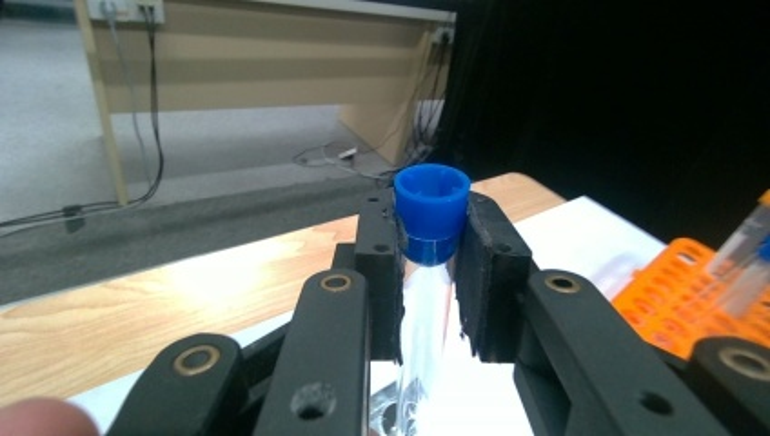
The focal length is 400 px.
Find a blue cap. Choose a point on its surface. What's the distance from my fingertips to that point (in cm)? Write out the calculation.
Where the fingertips would meet: at (419, 224), depth ≈ 11.2 cm
Blue cap: at (431, 186), depth ≈ 10.1 cm
Ahead = object depth - fingertip depth = 10.1 - 11.2 = -1.1 cm
Right of the fingertips ≈ 0.2 cm
Down from the fingertips ≈ -1.0 cm
Total distance = √(ahead² + right² + down²) = √((-1.1)² + 0.2² + (-1.0)²) = 1.5 cm
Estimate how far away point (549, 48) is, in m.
1.190
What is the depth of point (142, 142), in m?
1.311
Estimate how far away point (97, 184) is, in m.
1.401
